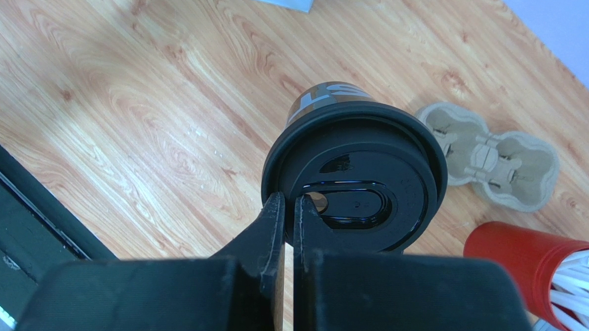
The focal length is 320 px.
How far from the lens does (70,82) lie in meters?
0.46

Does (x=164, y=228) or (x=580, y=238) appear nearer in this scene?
(x=164, y=228)

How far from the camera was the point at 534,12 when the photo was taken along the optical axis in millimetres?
488

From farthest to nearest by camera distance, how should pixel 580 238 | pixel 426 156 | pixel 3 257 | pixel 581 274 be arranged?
pixel 580 238 > pixel 3 257 > pixel 581 274 > pixel 426 156

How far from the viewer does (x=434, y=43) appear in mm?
500

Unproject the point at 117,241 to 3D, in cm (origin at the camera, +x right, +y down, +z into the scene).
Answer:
(-26.0, 11.1, 46.0)

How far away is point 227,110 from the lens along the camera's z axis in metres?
0.47

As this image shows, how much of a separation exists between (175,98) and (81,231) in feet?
0.79

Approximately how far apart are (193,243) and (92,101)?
0.845 feet

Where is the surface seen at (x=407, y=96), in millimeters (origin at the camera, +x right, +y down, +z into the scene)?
(175, -107, 496)

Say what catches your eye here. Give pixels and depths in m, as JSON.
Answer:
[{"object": "takeout coffee", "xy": [355, 171], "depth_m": 0.140}, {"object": "brown pulp cup carrier", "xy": [495, 155], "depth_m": 0.436}]

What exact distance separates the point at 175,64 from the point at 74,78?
0.15m

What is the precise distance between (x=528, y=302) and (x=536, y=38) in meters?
0.41

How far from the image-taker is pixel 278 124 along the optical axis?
0.48m

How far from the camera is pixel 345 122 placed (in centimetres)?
14.2

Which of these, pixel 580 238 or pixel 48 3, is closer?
pixel 48 3

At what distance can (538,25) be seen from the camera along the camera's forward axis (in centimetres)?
49.8

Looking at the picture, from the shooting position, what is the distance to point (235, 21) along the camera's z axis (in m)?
0.48
